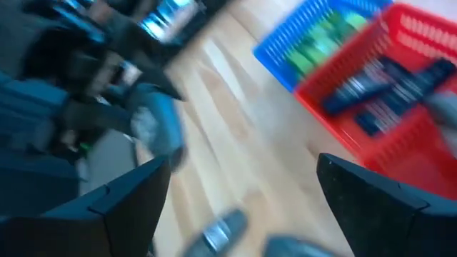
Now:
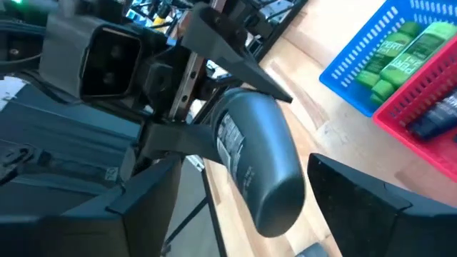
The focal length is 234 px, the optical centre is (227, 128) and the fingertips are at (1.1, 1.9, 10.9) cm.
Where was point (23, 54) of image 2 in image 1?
out of view
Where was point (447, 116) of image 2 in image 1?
[351, 97]
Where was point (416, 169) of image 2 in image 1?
[323, 141]
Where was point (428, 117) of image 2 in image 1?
[336, 96]
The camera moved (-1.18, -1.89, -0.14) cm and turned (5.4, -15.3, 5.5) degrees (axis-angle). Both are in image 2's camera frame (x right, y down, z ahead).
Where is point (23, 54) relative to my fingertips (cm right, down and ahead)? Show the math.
Match in image 1: out of view, so can't triangulate
Depth ≈ 16.0 cm
Right of the camera ≈ -14.1 cm
Down from the camera ≈ -5.1 cm
Offset = (right, down, depth) − fingertips = (-14.1, -5.1, 16.0) − (1.1, 1.9, 10.9) = (-15.2, -7.0, 5.1) cm
Between the fingers? no
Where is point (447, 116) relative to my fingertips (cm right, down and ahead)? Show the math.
Match in image 1: (351, 97)
Lens distortion: small
Without the rotation = (351, 97) rotated by (-5.4, 15.3, -5.5) degrees = (441, 98)
Disparity in y = 98 − 116 = -18 px
Pixels from centre = 98 − 128 = -30 px
Depth = (focal length × move down − pixels from centre × move ahead) / disparity = (234 × (-1.89) − (-30) × (-0.14)) / (-18) = (-442.26 − 4.2) / (-18) = -446.46 / (-18) = 24.8 cm
Right of the camera ≈ 23.7 cm
Down from the camera ≈ -1.2 cm
Offset = (right, down, depth) − fingertips = (23.7, -1.2, 24.8) − (1.1, 1.9, 10.9) = (22.6, -3.1, 13.9) cm
Between the fingers? no
